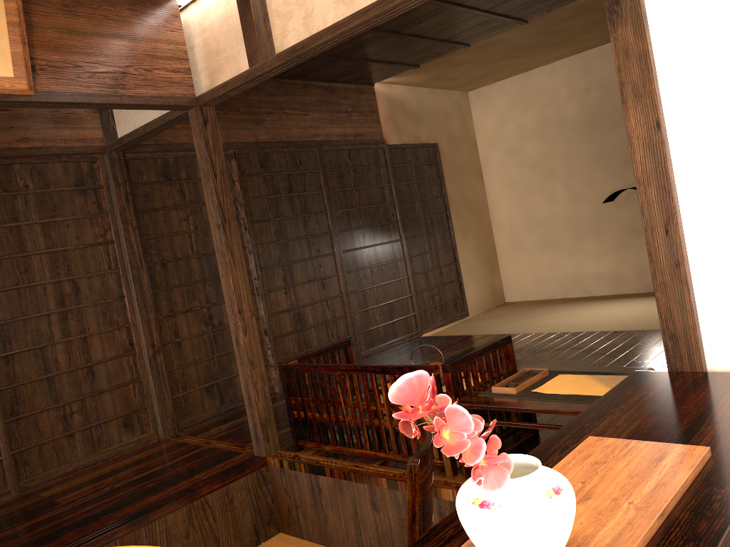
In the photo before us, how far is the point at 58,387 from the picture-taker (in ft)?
13.0

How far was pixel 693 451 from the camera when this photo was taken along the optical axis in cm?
133

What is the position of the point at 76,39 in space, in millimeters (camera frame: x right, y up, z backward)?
(-1394, 1044, -3055)

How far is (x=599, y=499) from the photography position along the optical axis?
1203 millimetres

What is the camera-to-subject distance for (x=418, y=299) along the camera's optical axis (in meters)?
6.62

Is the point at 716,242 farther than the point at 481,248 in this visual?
No

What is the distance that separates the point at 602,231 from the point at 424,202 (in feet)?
6.47

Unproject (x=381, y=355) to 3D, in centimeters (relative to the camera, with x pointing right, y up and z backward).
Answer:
(15, -93, -585)

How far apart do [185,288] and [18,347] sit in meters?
1.19

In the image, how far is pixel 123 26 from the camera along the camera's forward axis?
3239 millimetres

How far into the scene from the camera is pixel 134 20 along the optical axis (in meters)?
3.29

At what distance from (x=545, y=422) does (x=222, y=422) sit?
2331 mm

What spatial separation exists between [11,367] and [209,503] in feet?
5.04

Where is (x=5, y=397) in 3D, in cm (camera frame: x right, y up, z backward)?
(-214, -84, -375)

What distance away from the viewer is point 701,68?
183 cm

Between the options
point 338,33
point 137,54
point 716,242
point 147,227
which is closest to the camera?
point 716,242

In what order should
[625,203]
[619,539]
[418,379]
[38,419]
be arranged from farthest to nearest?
[625,203] → [38,419] → [619,539] → [418,379]

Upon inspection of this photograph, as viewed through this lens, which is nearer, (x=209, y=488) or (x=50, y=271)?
(x=209, y=488)

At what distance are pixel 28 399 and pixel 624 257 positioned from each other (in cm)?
572

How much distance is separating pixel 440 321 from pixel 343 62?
294 centimetres

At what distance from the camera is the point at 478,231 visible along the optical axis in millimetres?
7600

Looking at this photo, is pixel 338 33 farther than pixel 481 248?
No

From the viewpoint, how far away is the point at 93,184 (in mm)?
4273
